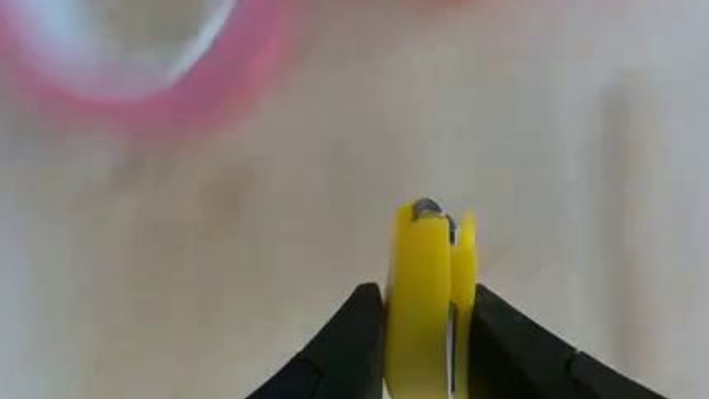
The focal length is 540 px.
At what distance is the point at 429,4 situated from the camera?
13.3cm

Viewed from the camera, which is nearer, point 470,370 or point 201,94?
point 470,370

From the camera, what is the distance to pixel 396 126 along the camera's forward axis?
0.135 metres

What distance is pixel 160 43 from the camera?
0.131 meters

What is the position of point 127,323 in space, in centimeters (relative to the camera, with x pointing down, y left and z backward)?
(3.1, 5.7, -13.5)

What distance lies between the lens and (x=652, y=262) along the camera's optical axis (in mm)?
140

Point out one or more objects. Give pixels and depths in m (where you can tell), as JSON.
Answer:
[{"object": "small yellow stapler remover", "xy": [424, 305], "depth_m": 0.092}, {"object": "pink tape ring", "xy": [129, 4]}]

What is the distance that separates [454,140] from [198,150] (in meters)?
0.063

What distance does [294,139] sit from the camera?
134mm

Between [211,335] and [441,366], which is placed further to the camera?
[211,335]

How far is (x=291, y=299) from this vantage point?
0.137m

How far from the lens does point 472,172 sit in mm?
136

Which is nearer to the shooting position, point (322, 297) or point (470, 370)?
point (470, 370)

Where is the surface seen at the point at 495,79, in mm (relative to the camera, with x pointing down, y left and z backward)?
(-30, -36, -135)

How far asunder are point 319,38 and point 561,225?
78 mm

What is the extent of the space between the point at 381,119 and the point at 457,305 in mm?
57

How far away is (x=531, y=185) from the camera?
137 millimetres
